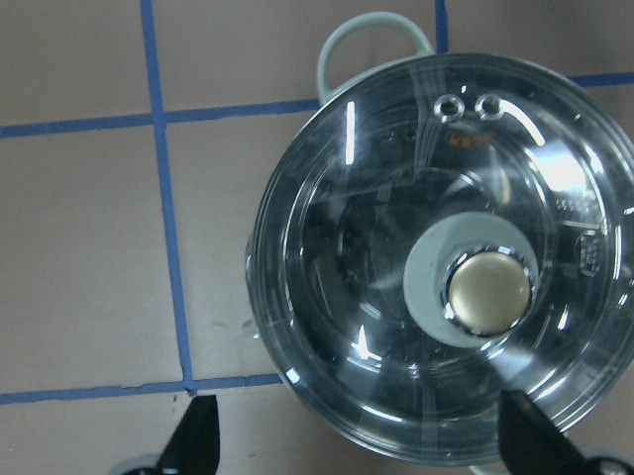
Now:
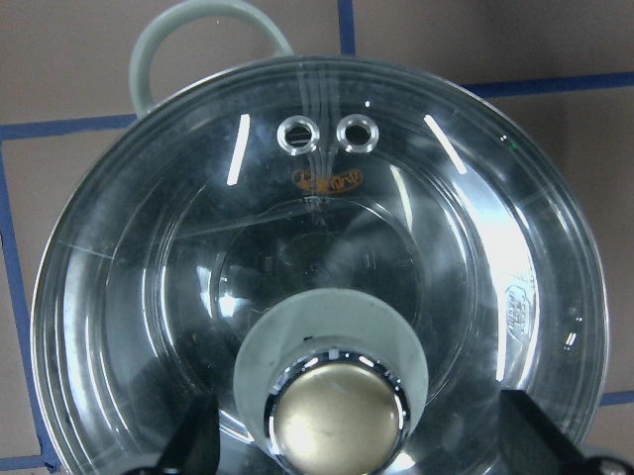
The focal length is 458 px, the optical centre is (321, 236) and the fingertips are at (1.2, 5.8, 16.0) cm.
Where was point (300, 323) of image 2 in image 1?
[451, 235]
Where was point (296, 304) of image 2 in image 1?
[447, 224]
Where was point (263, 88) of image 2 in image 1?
[429, 73]
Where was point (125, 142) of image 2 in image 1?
[324, 111]
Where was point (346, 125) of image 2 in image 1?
[482, 100]
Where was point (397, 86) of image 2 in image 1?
[518, 73]
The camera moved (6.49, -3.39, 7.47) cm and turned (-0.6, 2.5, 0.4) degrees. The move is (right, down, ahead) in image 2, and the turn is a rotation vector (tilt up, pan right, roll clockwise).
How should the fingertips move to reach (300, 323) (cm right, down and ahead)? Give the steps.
Same point in image 1: (451, 235)
Lens distortion: small
Corrected for the turn = (451, 235) rotated by (0.6, -2.5, -0.4) degrees = (430, 229)
Shift in x = 430 - 300 = 130 px
Pixels from centre = 430 - 321 = 109 px
Depth = (focal length * move right - pixels from centre * move ahead) / shift = (458 * 6.49 - 109 * 7.47) / 130 = (2972.42 - 814.23) / 130 = 2158.19 / 130 = 16.6 cm
Right of the camera = (x - centre x) * depth / focal length = (300 - 321) * 16.6 / 458 = -0.8 cm
Down from the camera = (y - centre y) * depth / focal length = (323 - 236) * 16.6 / 458 = 3.2 cm
From the fingertips = (right, down, depth) - fingertips = (-0.8, 3.2, 16.6) - (1.2, 5.8, 16.0) = (-2.0, -2.6, 0.6) cm
Would the fingertips close on that exact spot? no
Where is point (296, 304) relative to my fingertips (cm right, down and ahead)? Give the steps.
Same point in image 1: (447, 224)
Lens distortion: small
Corrected for the turn = (447, 224) rotated by (0.6, -2.5, -0.4) degrees = (426, 219)
Shift in x = 426 - 296 = 130 px
Pixels from centre = 426 - 321 = 105 px
Depth = (focal length * move right - pixels from centre * move ahead) / shift = (458 * 6.49 - 105 * 7.47) / 130 = (2972.42 - 784.35) / 130 = 2188.07 / 130 = 16.8 cm
Right of the camera = (x - centre x) * depth / focal length = (296 - 321) * 16.8 / 458 = -0.9 cm
Down from the camera = (y - centre y) * depth / focal length = (304 - 236) * 16.8 / 458 = 2.5 cm
From the fingertips = (right, down, depth) - fingertips = (-0.9, 2.5, 16.8) - (1.2, 5.8, 16.0) = (-2.1, -3.3, 0.8) cm
Would the fingertips close on that exact spot? no
